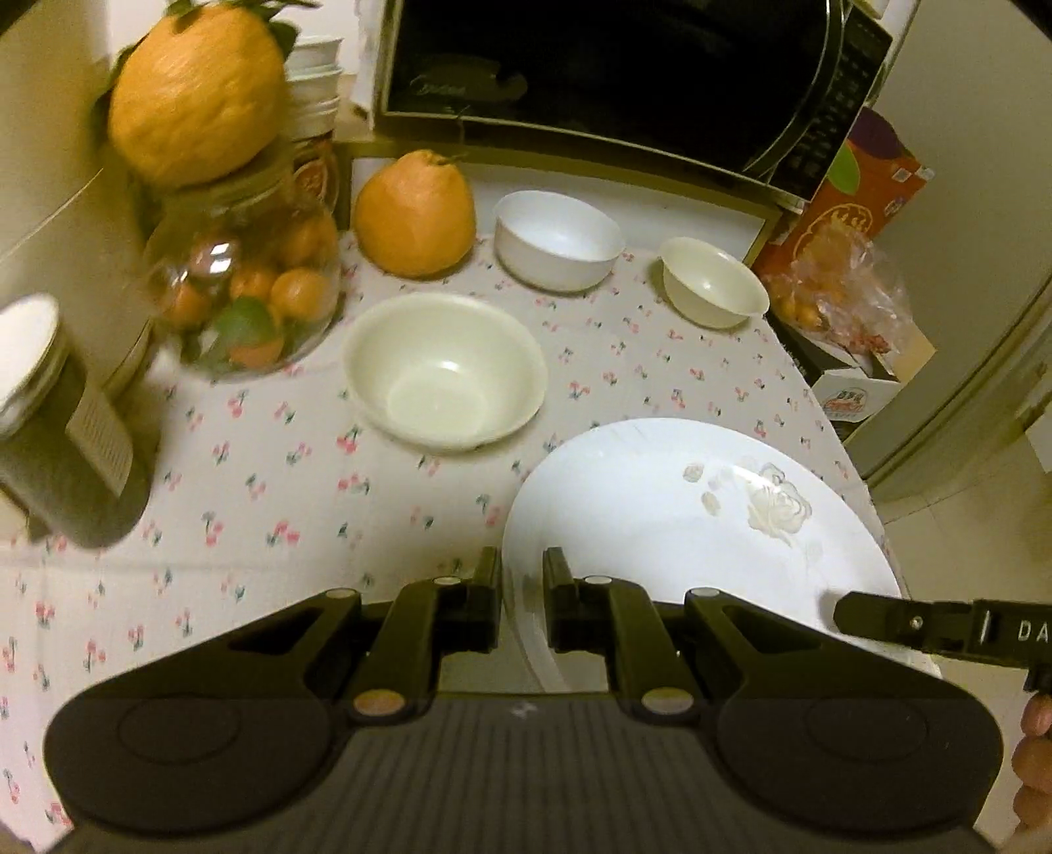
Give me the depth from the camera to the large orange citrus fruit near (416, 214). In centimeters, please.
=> 30.2
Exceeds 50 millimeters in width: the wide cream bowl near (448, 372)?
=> Yes
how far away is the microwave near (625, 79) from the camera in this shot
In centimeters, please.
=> 28.8
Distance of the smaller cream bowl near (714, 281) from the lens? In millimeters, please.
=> 437
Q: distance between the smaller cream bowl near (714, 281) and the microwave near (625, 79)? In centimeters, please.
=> 21.8
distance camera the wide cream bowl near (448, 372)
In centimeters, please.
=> 30.3
